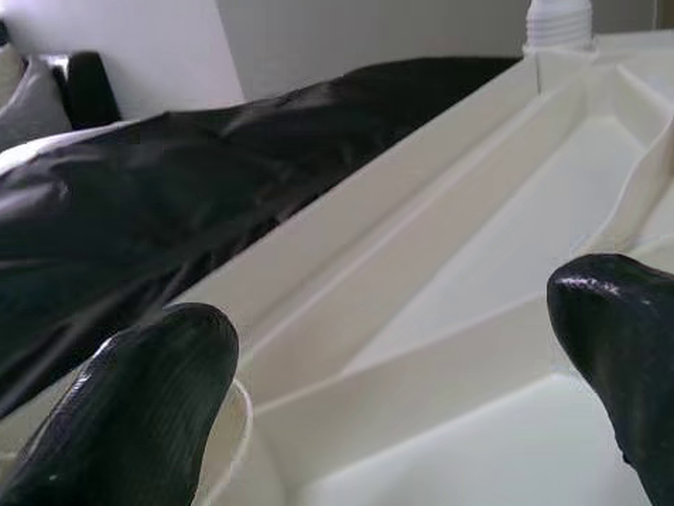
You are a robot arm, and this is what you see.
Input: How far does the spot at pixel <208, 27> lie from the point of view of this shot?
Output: 860 millimetres or so.
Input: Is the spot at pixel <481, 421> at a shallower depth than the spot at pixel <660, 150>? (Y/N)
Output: Y
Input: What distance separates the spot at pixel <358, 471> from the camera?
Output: Estimated at 144 millimetres.
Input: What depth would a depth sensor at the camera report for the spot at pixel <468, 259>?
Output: It's 219 millimetres away.
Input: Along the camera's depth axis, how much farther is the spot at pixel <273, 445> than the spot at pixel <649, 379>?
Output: By about 68 millimetres.
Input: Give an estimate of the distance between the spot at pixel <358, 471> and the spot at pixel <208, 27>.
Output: Around 841 millimetres.
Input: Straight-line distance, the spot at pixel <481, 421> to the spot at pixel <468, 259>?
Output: roughly 83 millimetres
